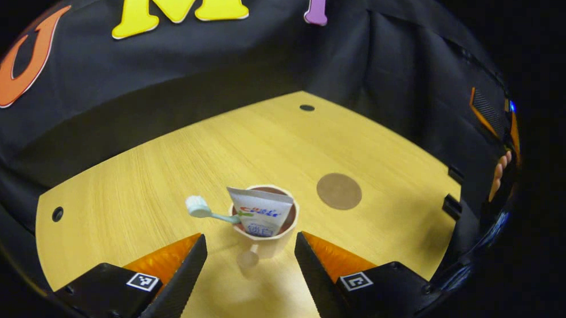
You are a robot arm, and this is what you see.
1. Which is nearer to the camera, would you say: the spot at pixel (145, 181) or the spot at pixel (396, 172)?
The spot at pixel (145, 181)
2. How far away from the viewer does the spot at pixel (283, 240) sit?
16.5 centimeters
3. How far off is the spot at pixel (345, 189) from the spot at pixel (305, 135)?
20.0 centimeters
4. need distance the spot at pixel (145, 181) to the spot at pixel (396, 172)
55.0 centimeters
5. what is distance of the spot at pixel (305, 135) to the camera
46.3 centimeters
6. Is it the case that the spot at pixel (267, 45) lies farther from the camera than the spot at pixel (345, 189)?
Yes
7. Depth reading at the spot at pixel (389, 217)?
28.3 centimeters
